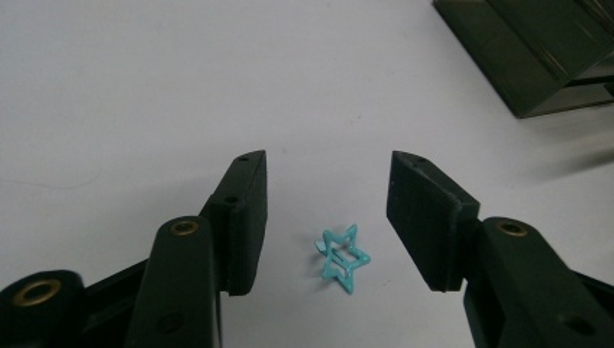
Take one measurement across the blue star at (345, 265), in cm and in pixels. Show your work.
True size ~ 2.5 cm
Endpoints: (339, 235), (351, 293)
Size in pixels = sqrt((351 - 339)**2 + (293 - 235)**2) = 59 px
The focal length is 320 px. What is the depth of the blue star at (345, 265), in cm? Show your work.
Depth = focal length * true size / size in pixels = 320 * 2.5 / 59 = 13.6 cm
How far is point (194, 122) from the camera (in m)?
0.157
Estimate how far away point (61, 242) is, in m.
0.117
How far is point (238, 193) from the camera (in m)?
0.080
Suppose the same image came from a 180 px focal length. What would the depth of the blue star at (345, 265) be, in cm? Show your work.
Depth = focal length * true size / size in pixels = 180 * 2.5 / 59 = 7.6 cm
